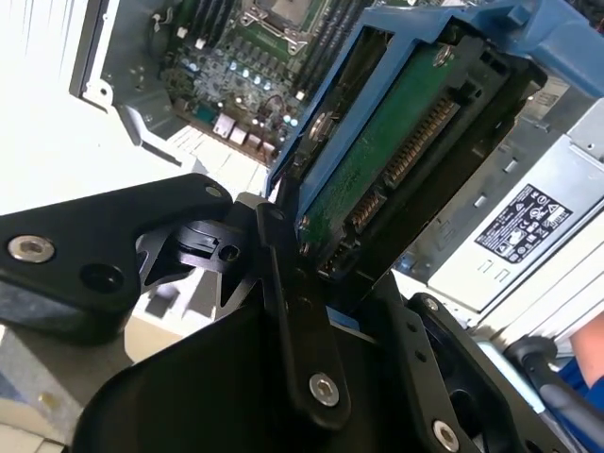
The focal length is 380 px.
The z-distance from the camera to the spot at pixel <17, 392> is 7 cm.
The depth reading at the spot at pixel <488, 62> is 8 cm.
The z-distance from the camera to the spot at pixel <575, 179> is 29 cm.
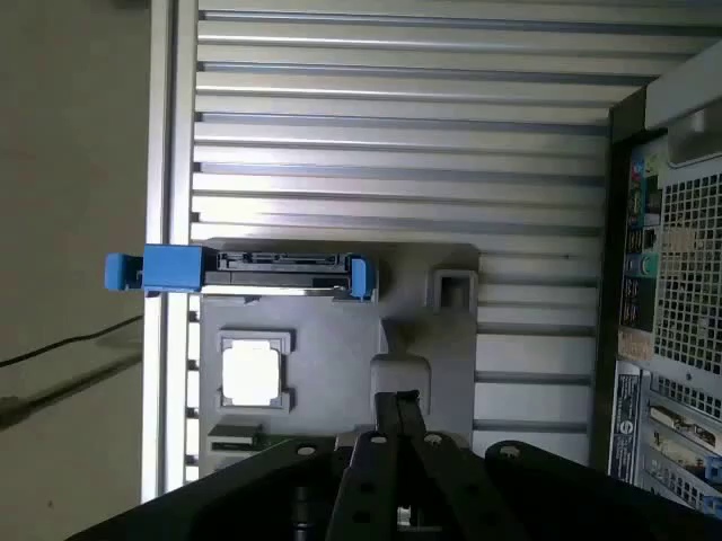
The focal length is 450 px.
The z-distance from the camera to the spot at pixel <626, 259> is 34 cm.
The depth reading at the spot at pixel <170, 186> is 37 cm.
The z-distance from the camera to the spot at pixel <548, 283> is 36 cm.
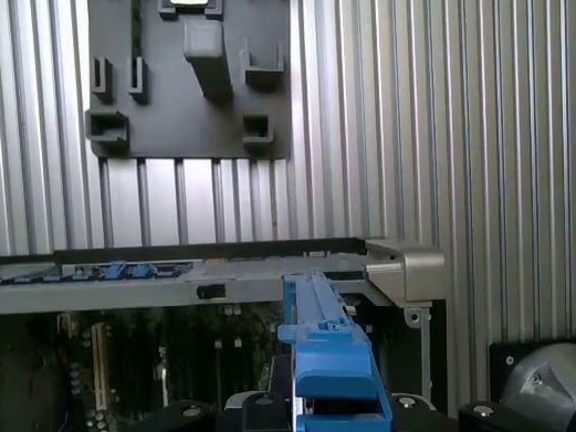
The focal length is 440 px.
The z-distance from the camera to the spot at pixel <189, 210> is 47 cm.
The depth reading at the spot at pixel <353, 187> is 48 cm.
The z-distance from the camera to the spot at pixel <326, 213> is 48 cm.
